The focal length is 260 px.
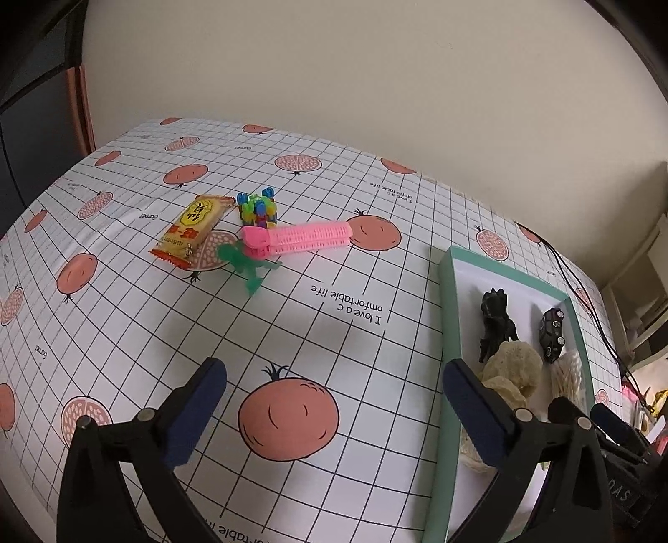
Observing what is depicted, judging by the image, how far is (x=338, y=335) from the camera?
208mm

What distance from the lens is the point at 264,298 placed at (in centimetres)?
21.7

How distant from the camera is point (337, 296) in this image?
232 mm

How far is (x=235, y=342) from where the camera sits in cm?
18.9

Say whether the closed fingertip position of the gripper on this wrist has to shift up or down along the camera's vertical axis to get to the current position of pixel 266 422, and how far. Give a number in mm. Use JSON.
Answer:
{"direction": "down", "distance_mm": 59}

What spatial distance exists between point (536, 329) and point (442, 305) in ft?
0.490

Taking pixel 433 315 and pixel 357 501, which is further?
pixel 433 315

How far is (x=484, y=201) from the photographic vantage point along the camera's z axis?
0.426 metres

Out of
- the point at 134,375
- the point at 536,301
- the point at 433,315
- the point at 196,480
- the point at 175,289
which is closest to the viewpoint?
the point at 196,480

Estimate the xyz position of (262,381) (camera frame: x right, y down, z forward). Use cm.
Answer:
(-5.2, 6.9, 17.5)

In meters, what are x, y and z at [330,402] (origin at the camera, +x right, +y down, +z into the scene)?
(-0.002, 0.083, 0.175)

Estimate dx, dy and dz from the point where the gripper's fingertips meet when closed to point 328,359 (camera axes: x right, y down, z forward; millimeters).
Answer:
(-3, 21, 64)

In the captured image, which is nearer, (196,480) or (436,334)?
(196,480)

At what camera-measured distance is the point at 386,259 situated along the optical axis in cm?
27.0

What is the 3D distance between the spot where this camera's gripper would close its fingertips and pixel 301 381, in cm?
6.5

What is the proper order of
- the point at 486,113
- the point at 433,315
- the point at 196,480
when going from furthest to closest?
1. the point at 486,113
2. the point at 433,315
3. the point at 196,480

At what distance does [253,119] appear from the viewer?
17.87 inches

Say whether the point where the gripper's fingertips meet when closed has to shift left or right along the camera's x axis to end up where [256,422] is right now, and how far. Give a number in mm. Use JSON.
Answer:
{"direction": "left", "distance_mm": 54}

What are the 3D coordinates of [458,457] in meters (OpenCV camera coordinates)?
(0.086, 0.116, 0.132)

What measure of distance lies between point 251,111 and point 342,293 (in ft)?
1.575

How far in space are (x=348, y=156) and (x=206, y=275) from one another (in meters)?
0.323

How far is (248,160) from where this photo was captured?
354 millimetres

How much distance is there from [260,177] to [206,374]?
0.313 metres

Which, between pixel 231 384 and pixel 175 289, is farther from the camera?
pixel 175 289

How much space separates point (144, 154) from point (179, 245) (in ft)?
1.132

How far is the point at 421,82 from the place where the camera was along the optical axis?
324 millimetres

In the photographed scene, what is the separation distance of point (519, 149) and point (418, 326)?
0.414m
